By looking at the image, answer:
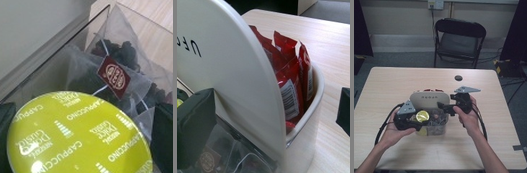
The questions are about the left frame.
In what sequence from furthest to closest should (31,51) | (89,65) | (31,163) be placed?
(89,65) > (31,51) > (31,163)

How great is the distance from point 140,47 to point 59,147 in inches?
4.36

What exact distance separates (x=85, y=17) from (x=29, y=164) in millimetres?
120

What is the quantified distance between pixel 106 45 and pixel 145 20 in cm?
2.9

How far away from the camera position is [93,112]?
0.090 meters

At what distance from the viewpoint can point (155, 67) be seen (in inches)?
6.86

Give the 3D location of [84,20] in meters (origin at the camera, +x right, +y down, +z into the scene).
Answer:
(-0.002, -0.044, 0.169)

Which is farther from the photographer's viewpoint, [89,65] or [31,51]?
[89,65]

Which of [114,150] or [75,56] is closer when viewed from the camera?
[114,150]

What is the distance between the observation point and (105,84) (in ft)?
0.453

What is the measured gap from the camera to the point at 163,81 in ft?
0.563

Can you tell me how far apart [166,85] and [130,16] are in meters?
0.052

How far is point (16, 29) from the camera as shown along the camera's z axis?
10.5 centimetres

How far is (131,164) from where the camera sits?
0.260 ft

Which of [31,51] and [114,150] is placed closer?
[114,150]

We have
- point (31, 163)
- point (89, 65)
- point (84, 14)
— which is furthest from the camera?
point (84, 14)

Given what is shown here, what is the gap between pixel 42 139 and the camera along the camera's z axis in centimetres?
7.8

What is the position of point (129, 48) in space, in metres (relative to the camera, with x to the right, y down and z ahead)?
(0.028, -0.025, 0.171)

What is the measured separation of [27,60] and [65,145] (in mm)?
61

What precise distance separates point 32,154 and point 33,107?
0.019 metres

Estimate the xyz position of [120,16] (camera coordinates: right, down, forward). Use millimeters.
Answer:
(22, -46, 171)

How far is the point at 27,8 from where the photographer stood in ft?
0.353

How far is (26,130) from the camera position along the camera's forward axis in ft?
0.262
